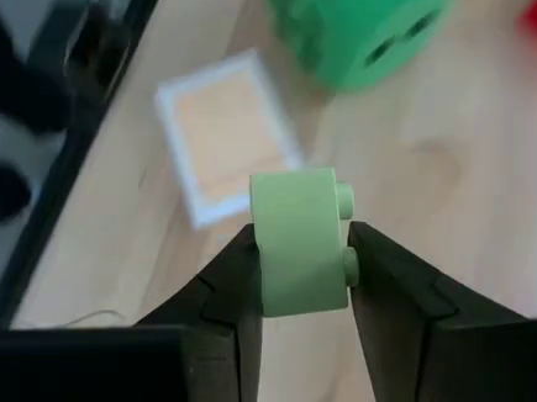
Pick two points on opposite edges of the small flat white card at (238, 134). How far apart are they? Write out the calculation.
True size: about 7.0 cm
Endpoints: (172, 160), (285, 117)
Apparent size = sqrt((285 - 172)^2 + (160 - 117)^2) = 121 px
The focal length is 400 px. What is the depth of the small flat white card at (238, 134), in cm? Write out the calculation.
Distance from the camera = focal length * true size / apparent size = 400 * 7.0 / 121 = 23.1 cm
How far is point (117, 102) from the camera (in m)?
0.27
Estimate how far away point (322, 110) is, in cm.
25.2
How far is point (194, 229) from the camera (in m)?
0.24
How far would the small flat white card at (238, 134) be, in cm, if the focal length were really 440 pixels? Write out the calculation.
Distance from the camera = focal length * true size / apparent size = 440 * 7.0 / 121 = 25.5 cm
